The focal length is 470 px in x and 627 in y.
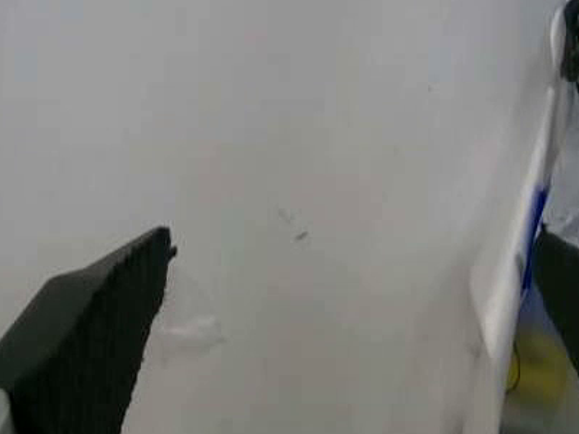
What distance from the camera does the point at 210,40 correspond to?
394 millimetres

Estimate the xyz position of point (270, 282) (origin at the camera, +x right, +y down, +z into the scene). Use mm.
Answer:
(-17, 44, 410)

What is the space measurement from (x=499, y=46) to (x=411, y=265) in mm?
168

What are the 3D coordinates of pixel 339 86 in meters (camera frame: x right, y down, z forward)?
(0.044, -0.085, 0.405)

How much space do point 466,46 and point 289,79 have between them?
161 mm

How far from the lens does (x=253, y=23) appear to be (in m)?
0.396

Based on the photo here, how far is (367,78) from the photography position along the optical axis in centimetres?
40.6

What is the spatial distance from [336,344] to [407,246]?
0.305 feet

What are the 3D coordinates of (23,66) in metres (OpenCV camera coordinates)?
(-0.216, -0.091, 0.385)

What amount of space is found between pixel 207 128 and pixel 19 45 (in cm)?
15.7

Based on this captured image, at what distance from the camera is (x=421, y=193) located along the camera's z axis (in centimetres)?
41.5

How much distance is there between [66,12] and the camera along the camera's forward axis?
1.261 ft

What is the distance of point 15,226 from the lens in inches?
15.48

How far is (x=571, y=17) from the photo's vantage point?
1.310 feet

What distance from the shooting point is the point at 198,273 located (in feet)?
1.330

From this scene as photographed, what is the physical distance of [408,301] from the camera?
419 millimetres

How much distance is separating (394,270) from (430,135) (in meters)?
0.097

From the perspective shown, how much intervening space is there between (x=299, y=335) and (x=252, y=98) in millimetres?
162
